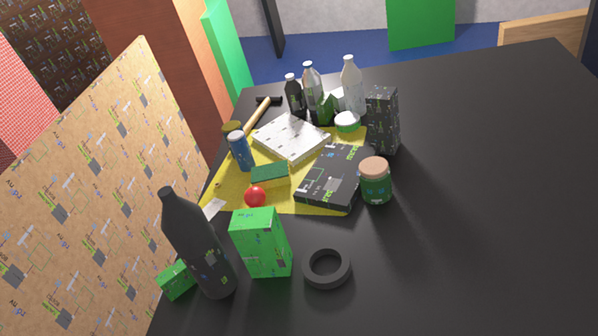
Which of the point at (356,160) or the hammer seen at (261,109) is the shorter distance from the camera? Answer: the point at (356,160)
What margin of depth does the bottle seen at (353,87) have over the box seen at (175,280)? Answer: 14.1 in
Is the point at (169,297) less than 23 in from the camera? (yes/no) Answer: no
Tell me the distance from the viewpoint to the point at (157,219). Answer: 61.0 in
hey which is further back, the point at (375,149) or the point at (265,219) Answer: the point at (375,149)
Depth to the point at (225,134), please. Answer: 48.5 in
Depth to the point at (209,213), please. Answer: 44.5 in
